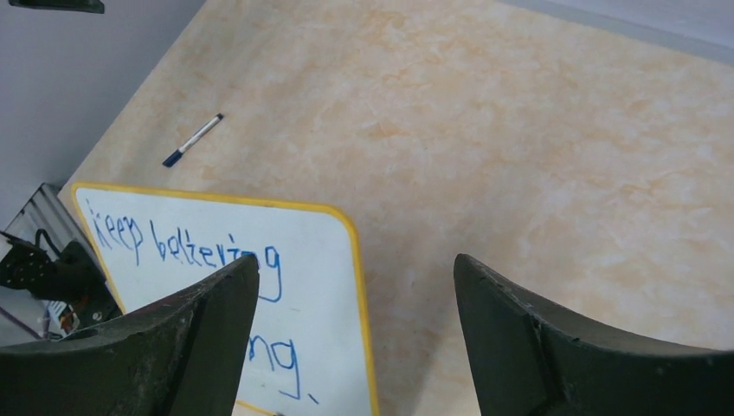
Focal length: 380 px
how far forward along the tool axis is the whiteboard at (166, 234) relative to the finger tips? 14.2 cm
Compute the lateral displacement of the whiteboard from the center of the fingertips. 19.5 cm to the left
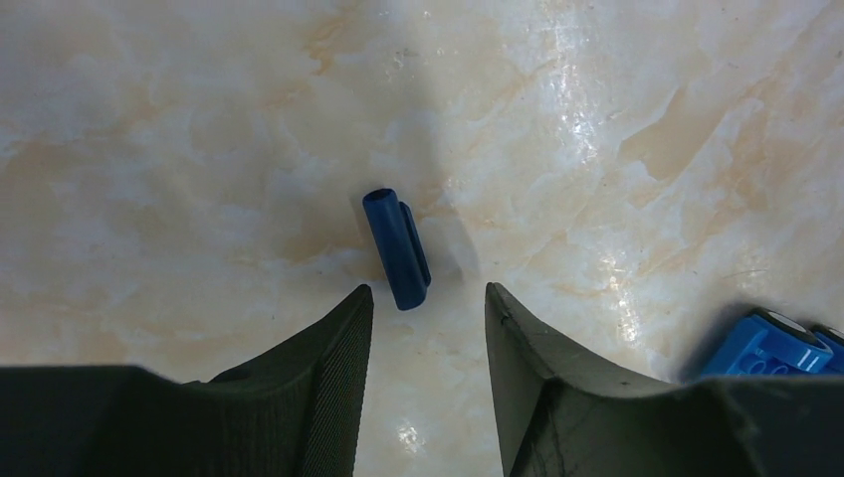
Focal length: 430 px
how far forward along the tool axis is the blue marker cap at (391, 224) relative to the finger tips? 1.0 cm
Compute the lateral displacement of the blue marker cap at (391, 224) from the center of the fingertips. 1.2 cm to the left
